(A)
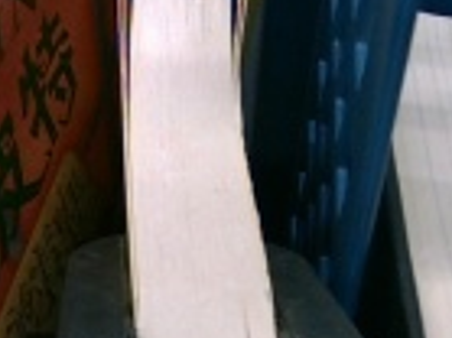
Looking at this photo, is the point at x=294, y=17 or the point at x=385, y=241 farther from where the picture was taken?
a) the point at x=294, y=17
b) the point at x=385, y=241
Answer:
a
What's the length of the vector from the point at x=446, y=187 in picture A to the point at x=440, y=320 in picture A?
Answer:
1 in.
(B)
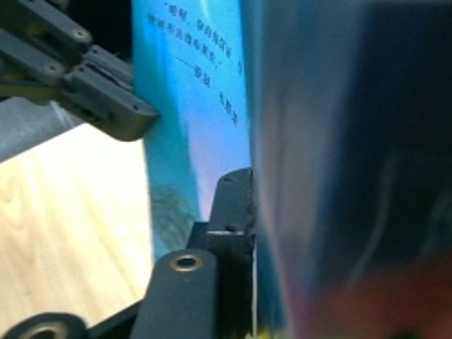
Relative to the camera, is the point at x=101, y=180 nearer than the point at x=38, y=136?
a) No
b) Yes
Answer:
b
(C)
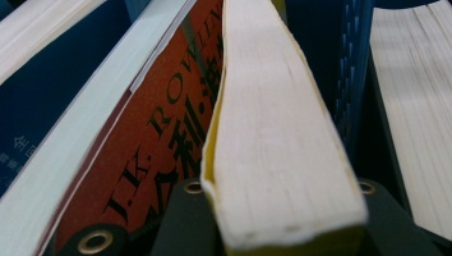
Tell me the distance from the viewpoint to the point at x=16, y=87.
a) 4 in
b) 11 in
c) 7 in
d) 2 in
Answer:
a
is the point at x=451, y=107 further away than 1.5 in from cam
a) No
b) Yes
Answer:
b
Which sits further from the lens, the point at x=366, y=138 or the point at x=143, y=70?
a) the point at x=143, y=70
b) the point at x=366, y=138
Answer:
b
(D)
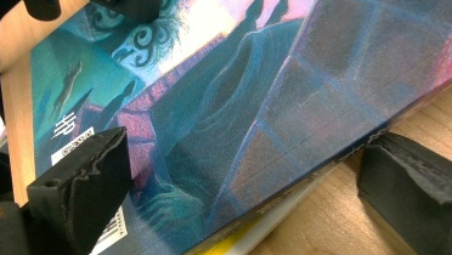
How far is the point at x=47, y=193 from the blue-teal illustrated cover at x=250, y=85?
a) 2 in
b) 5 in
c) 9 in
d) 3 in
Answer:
d
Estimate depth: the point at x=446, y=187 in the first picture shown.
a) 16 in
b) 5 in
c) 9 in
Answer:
b
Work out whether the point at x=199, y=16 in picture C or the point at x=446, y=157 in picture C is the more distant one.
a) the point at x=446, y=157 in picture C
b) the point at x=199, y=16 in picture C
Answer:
b
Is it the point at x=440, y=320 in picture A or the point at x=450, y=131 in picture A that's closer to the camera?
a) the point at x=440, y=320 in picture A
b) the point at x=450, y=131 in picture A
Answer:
a
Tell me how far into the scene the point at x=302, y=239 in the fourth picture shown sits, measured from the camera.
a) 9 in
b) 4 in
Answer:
b
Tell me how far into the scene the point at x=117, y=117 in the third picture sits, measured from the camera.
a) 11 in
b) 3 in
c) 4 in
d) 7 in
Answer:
b
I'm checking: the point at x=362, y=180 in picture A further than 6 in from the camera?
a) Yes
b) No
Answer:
b
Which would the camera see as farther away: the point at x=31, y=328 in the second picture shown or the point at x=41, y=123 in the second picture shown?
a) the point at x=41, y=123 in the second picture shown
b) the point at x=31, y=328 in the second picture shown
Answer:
a
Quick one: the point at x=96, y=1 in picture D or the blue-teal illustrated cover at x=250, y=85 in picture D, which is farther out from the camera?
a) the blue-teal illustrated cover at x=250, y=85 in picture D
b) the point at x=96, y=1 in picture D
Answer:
b
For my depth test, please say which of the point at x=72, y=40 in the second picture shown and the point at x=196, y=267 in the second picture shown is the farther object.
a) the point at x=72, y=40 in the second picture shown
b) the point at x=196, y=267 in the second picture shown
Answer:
a
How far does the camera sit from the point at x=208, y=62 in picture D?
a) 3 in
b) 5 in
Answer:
b
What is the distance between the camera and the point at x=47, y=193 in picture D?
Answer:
2 in.
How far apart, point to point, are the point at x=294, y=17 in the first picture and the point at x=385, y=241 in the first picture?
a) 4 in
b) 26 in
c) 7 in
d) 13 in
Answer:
a
